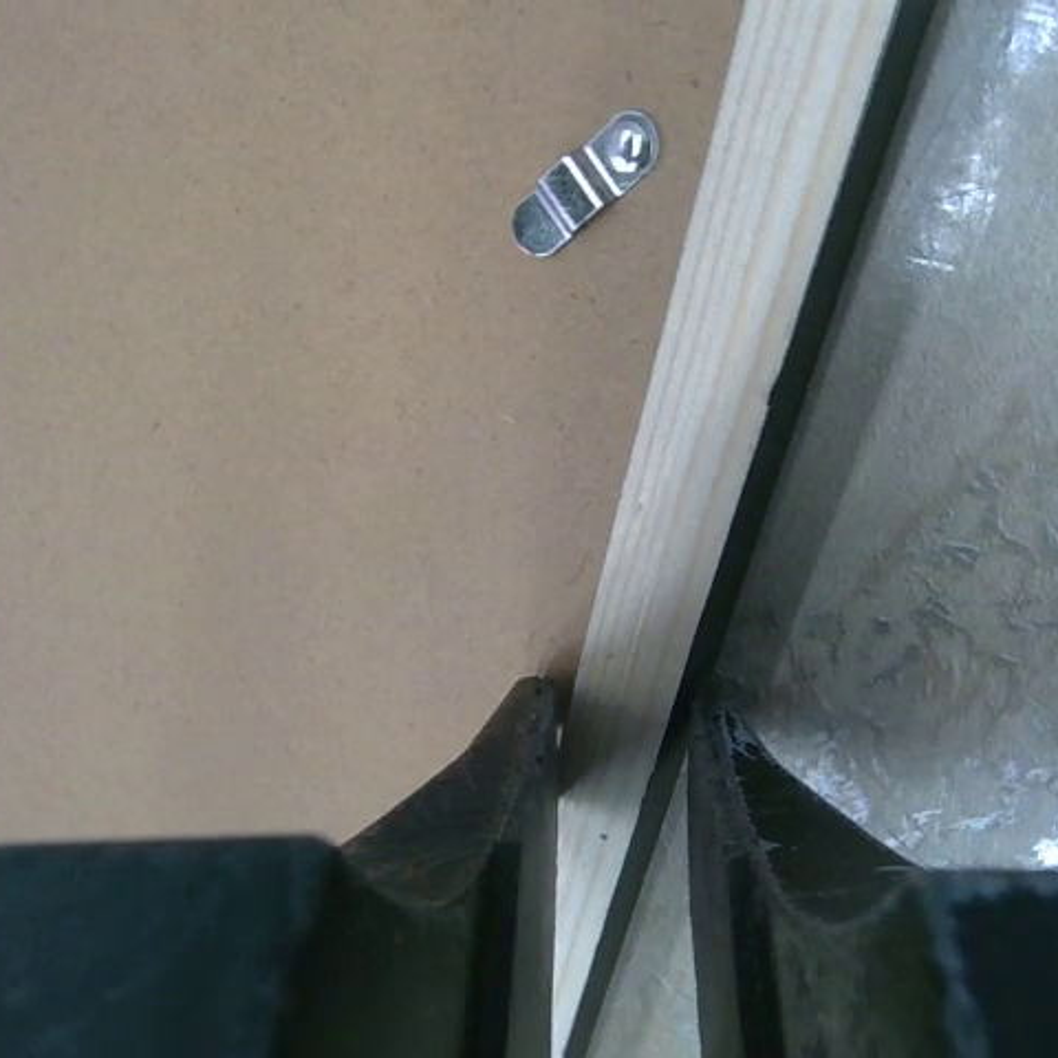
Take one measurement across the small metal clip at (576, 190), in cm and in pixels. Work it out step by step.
Real size ≈ 2.5 cm
Opposite edges: (516, 243), (654, 122)
Apparent size = √((654 − 516)² + (243 − 122)²) = 184 px
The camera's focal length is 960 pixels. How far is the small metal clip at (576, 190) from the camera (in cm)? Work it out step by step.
Depth = focal length × real size / apparent size = 960 × 2.5 / 184 = 13.0 cm
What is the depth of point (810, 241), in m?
0.113
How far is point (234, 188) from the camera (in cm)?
14.9
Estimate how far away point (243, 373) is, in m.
0.161
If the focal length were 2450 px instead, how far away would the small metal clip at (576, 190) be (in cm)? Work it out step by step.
Depth = focal length × real size / apparent size = 2450 × 2.5 / 184 = 33.3 cm
